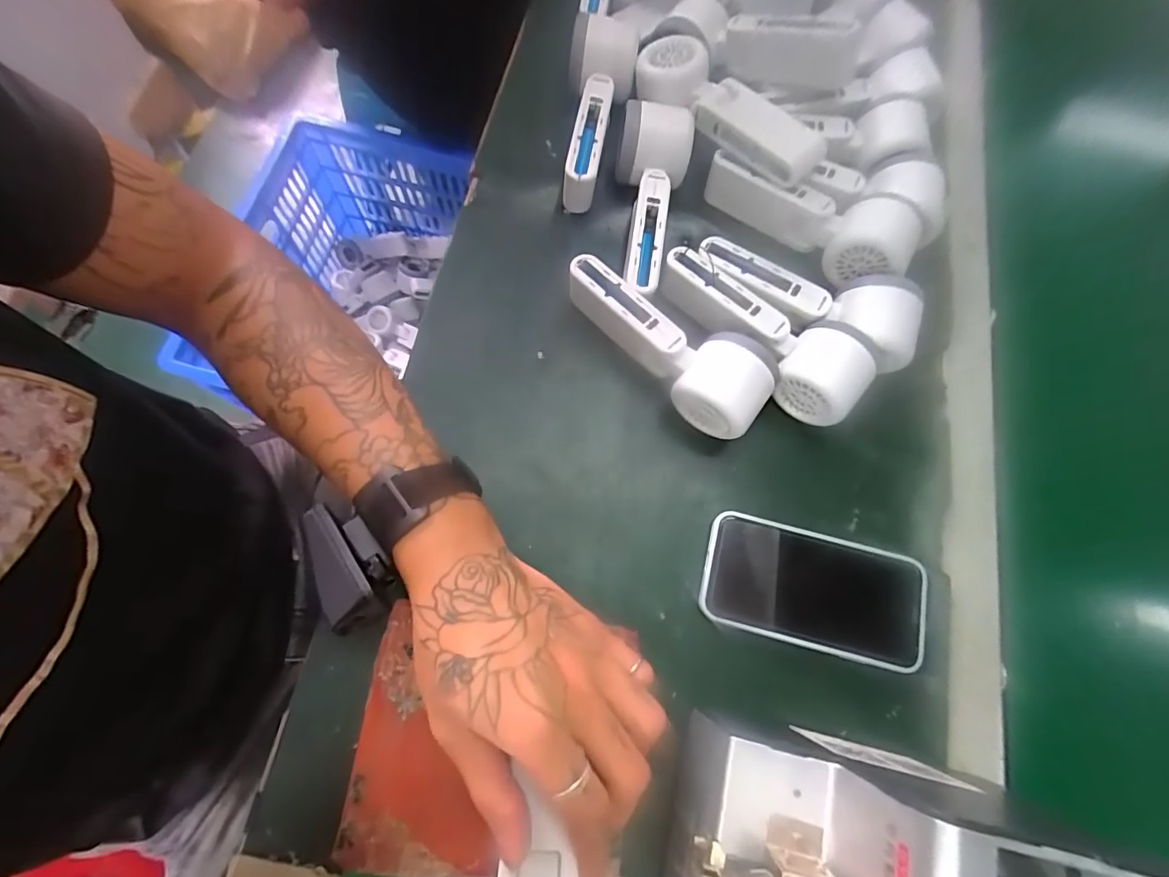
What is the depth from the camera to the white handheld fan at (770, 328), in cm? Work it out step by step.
Opposite edges: (676, 247), (851, 409)
Actual size across the view ≈ 17.4 cm
Size in the image = √((851 - 676)² + (409 - 247)²) = 238 px
Focal length ≈ 520 px
Depth = focal length · actual size / size in the image = 520 · 17.4 / 238 = 38.0 cm
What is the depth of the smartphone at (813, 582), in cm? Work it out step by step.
Opposite edges: (704, 564), (925, 620)
Actual size across the view ≈ 15.1 cm
Size in the image = √((925 - 704)² + (620 - 564)²) = 228 px
Depth = focal length · actual size / size in the image = 520 · 15.1 / 228 = 34.4 cm
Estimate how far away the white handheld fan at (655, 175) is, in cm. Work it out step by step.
Opposite edges: (664, 104), (632, 286)
Actual size across the view ≈ 14.0 cm
Size in the image = √((664 - 632)² + (286 - 104)²) = 185 px
Depth = focal length · actual size / size in the image = 520 · 14.0 / 185 = 39.4 cm
